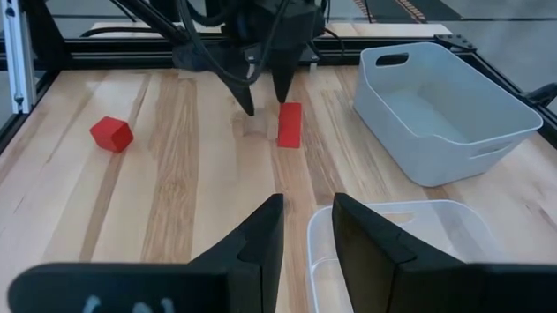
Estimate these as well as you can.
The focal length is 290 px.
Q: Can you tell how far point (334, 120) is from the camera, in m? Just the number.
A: 0.410
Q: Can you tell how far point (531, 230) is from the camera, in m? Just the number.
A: 0.302
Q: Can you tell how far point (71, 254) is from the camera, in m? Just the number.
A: 0.261
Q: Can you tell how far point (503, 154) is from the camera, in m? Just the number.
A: 0.319
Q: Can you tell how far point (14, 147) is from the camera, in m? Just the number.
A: 0.345
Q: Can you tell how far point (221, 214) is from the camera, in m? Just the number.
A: 0.297
